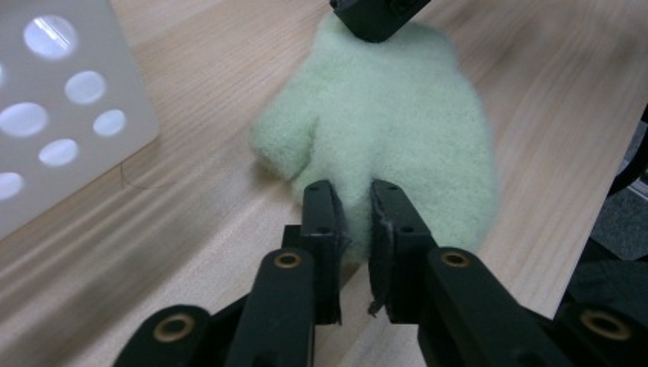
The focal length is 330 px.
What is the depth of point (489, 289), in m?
0.06
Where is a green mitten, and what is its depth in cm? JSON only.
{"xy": [375, 116], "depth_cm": 9.9}
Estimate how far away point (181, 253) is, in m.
0.10
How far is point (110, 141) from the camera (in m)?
0.10
